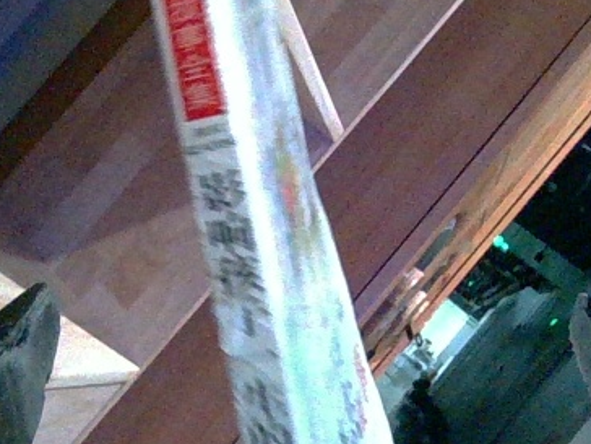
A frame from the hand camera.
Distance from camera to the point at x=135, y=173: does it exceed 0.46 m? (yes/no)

yes

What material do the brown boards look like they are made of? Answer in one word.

Wood

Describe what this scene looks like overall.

The view is tilted and shows brown wooden shelving, with a pale book-like item with a red label and dark characters on its spine across the middle. Parts of dark gripper fingers show at the left and right edges. On the right, past the wood, there is a dim area with a bright patch and small green lights.

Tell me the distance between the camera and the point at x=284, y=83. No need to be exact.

0.15 m

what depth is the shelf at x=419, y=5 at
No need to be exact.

0.70 m

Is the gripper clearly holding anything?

No, nothing is clearly gripped.

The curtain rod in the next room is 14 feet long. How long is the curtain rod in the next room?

The curtain rod is 14 feet long.

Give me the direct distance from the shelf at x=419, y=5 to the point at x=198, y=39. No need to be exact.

0.67 m

